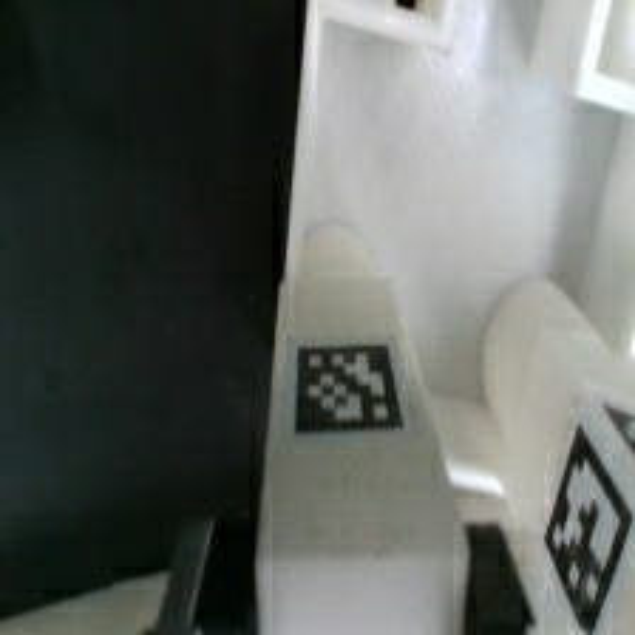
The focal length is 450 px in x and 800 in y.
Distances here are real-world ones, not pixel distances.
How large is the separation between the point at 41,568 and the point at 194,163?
0.364ft

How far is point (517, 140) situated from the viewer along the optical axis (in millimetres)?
142

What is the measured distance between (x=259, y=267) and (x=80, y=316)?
6.1 centimetres

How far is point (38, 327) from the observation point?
0.496 ft

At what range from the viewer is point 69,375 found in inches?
6.12

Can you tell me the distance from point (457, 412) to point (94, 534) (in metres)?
0.14

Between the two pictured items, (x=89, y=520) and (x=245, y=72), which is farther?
(x=89, y=520)

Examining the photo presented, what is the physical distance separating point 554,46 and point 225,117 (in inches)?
3.71

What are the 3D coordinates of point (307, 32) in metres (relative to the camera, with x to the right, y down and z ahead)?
(-0.004, -0.039, 0.110)

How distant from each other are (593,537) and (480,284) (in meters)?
0.06

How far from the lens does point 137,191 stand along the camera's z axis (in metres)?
0.14

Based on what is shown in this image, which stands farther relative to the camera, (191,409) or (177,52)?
(191,409)

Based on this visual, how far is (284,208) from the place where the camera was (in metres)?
0.14

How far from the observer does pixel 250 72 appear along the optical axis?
0.444 ft

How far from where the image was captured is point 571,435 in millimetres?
111

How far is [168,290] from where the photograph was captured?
0.492 ft

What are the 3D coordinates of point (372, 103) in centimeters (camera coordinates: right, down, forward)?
(1.6, -3.6, 13.8)

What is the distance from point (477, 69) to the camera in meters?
0.14

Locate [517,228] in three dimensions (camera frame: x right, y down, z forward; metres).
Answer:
(0.065, -0.016, 0.149)

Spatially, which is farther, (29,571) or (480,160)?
(29,571)

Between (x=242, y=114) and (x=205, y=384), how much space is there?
2.17 inches
